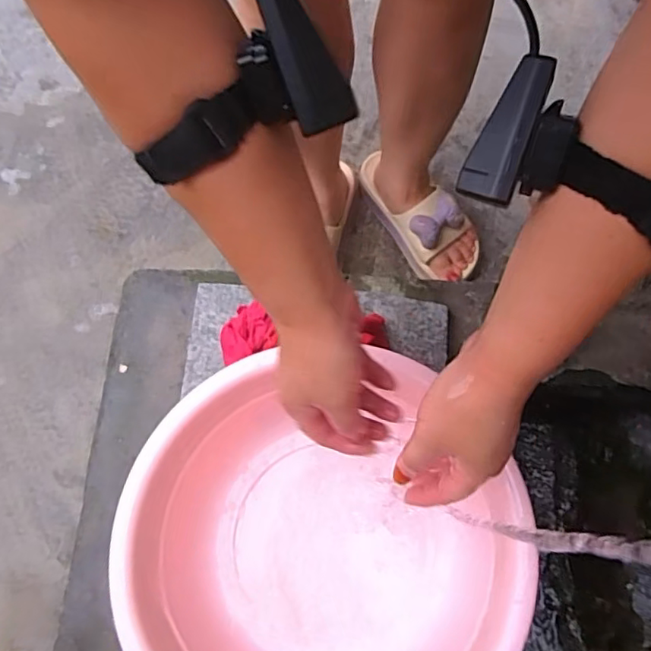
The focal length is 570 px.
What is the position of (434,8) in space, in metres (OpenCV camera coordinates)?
(0.103, -0.294, 0.551)

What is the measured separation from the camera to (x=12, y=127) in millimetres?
1051

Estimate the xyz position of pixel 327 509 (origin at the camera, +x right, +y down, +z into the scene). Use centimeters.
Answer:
(0.2, 19.7, 59.0)

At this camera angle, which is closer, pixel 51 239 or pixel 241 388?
pixel 241 388

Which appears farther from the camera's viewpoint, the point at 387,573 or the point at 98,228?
the point at 98,228

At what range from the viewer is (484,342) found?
0.320 m

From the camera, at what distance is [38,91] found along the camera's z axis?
1.072 metres

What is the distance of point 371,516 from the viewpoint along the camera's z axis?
1.895ft

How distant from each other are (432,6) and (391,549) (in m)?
0.528

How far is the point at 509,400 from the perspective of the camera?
1.043 feet

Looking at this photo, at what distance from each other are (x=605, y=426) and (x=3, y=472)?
33.68 inches

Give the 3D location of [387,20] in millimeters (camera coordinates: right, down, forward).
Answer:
(63, -302, 588)

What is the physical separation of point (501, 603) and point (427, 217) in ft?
1.694

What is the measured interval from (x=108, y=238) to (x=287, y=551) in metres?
0.625

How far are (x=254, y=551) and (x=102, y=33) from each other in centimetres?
48.2

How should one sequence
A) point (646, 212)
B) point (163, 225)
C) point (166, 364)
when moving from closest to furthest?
1. point (646, 212)
2. point (166, 364)
3. point (163, 225)

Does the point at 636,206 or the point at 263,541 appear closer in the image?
the point at 636,206

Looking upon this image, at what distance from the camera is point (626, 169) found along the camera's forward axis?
9.97 inches

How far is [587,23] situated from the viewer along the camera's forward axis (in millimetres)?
968

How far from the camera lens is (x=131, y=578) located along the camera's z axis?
0.482m

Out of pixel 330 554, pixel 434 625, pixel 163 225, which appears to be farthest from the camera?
pixel 163 225

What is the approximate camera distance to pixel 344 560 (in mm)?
568

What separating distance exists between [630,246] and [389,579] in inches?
16.52
